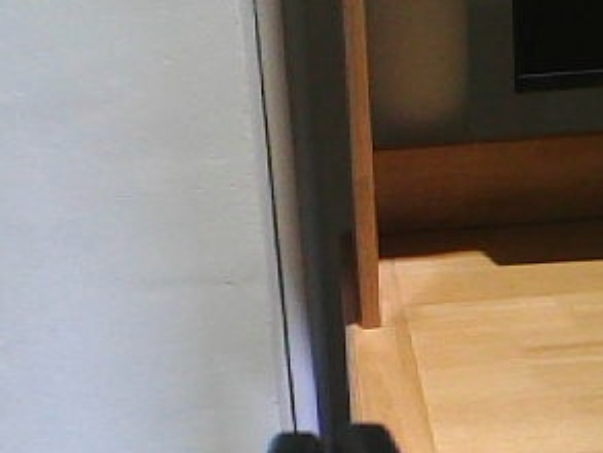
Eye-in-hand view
Please tell me the depth of the spot at [593, 367] as seen from the camera.
(A) 12 inches
(B) 18 inches
(C) 8 inches
(D) 26 inches
D
Is the spot at [556, 248] out past 20 inches from the camera?
(A) Yes
(B) No
A
Now determine: the spot at [68, 272] or the spot at [328, 208], which is farther from the camera?
(A) the spot at [68, 272]
(B) the spot at [328, 208]
B
Less than 50 inches between the lens and the spot at [394, 414]?
(A) Yes
(B) No
A
